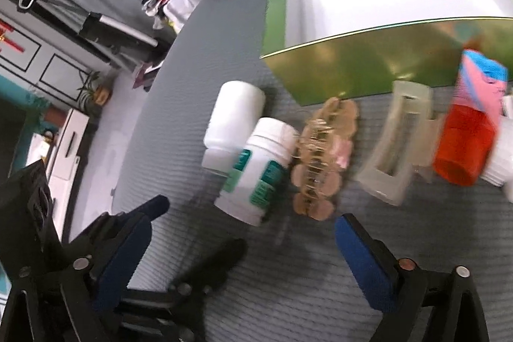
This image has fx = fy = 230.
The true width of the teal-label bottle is 34 mm.
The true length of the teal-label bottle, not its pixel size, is 78 mm.
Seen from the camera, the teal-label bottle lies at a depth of 161 mm.
